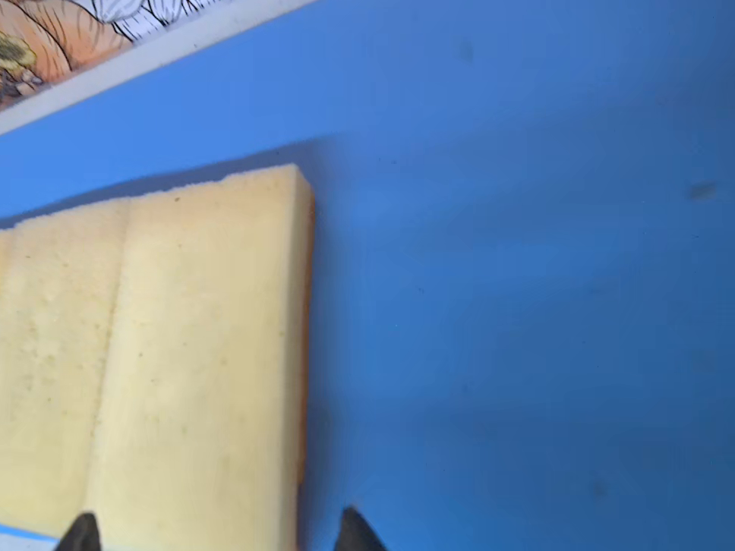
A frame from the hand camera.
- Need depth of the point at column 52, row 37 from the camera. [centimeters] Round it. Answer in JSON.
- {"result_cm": 47}
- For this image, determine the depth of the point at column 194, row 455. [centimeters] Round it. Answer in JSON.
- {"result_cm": 15}
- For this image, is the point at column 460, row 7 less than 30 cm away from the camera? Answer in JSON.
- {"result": true}
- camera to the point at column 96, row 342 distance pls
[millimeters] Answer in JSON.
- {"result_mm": 166}
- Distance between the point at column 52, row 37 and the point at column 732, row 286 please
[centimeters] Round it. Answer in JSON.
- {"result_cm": 58}
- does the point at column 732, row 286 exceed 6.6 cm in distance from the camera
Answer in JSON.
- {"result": true}
